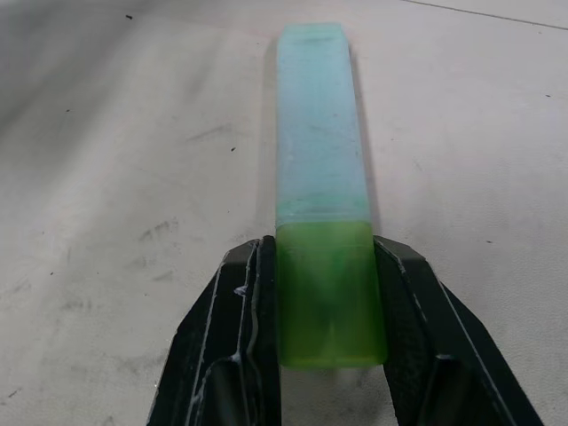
How wide is the highlighter where the fingers would close on it (mm)? Tell me briefly.
Answer:
The highlighter: about 25 mm.
